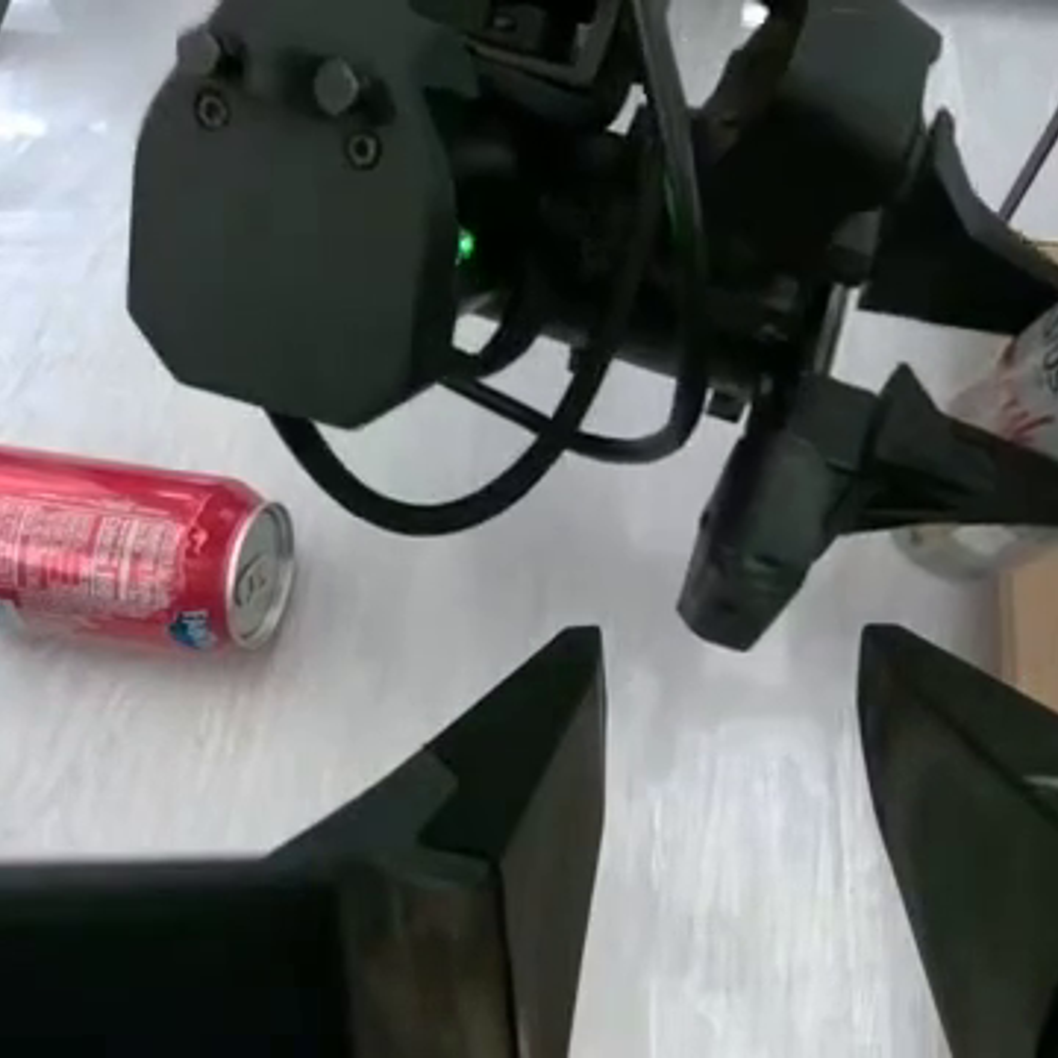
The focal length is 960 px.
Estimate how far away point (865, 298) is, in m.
0.286
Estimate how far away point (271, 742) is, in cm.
36.6
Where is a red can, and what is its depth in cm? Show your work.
Pixel: (42, 542)
Edge pixels: (76, 633), (98, 461)
Span in the image = √((98 − 76)² + (633 − 461)²) = 173 px
Real span ≈ 5.9 cm
Depth = focal length × real span / span in the image = 960 × 5.9 / 173 = 32.7 cm
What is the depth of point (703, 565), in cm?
22.1
